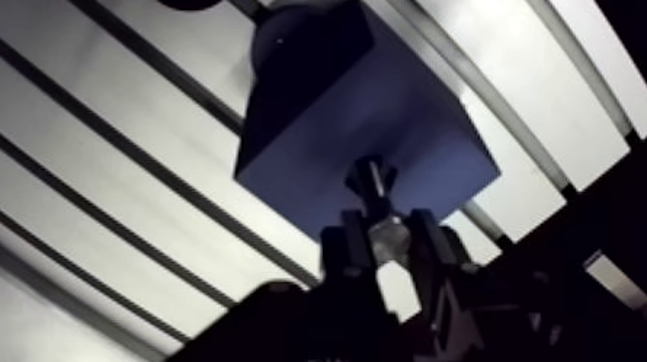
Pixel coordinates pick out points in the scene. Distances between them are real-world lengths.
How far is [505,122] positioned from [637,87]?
8.1cm

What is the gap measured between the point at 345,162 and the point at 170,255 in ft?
0.52

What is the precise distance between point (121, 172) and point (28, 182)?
6.1 centimetres

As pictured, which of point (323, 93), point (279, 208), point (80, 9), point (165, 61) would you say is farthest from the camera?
point (165, 61)

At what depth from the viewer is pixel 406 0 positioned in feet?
0.81

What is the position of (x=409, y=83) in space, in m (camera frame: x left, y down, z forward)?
(-0.030, -0.034, 0.192)

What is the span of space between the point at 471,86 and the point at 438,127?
0.279 feet

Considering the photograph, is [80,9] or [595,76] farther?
[595,76]

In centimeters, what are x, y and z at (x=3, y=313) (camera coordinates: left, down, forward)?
(22.1, 9.3, 33.5)

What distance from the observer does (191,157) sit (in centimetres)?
28.4

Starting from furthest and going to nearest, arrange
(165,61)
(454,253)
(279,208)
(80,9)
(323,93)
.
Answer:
(165,61) → (80,9) → (279,208) → (323,93) → (454,253)

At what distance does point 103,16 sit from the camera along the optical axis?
0.809 ft

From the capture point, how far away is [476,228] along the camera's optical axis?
0.32 m

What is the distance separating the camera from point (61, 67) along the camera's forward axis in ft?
0.83

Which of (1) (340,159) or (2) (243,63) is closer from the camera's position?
(1) (340,159)

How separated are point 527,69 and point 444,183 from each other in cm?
9.5

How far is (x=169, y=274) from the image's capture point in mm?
328

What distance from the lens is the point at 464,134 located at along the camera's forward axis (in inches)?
8.02

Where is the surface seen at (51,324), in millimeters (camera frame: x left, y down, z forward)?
(185, 100, 341)

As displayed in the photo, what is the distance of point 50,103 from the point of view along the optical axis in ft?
0.86

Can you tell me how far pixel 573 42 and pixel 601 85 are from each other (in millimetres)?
32

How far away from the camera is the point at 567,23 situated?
24.9cm

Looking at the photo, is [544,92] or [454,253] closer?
[454,253]
